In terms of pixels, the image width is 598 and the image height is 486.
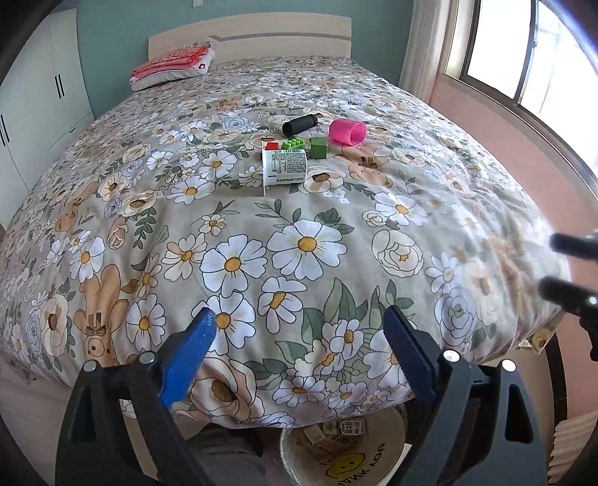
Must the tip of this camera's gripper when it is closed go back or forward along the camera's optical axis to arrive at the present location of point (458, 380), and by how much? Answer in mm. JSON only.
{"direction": "back", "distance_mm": 76}

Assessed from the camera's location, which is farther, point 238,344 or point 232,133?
point 232,133

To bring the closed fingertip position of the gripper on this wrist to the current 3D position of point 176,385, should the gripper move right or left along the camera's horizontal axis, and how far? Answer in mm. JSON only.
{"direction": "left", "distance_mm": 47}

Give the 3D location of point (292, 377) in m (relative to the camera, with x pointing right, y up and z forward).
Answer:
(-0.009, -0.121, 0.192)

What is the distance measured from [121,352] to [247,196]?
268 mm

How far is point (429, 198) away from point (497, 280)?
0.564 ft

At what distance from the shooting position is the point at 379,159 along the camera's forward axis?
390 mm

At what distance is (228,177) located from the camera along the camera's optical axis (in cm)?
35.0

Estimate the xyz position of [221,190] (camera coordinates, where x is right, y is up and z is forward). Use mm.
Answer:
(-121, 87, 324)

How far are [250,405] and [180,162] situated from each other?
1.348 ft

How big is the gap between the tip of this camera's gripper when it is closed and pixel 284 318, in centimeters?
8.4

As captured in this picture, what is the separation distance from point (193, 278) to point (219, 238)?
60 millimetres

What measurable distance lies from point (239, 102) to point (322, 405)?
784 mm

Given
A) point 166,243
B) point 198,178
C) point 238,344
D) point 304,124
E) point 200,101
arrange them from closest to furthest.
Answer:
1. point 238,344
2. point 166,243
3. point 198,178
4. point 304,124
5. point 200,101

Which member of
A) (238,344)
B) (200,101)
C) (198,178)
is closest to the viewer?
(238,344)

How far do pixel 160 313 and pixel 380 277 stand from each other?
233 millimetres

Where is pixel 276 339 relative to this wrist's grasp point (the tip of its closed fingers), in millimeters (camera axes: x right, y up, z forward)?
(-23, -49, 69)

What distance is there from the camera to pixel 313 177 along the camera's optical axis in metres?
0.34

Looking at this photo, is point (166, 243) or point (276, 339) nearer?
point (276, 339)

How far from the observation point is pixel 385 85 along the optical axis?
891 millimetres

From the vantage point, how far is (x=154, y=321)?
0.19m

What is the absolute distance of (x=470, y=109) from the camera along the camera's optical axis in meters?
1.04

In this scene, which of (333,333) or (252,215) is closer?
(333,333)

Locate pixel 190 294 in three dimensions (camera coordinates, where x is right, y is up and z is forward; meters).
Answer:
(-0.115, -0.047, 0.213)

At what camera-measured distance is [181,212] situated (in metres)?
0.29

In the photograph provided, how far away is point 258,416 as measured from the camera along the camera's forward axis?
18.6cm

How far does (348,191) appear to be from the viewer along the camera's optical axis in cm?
32.1
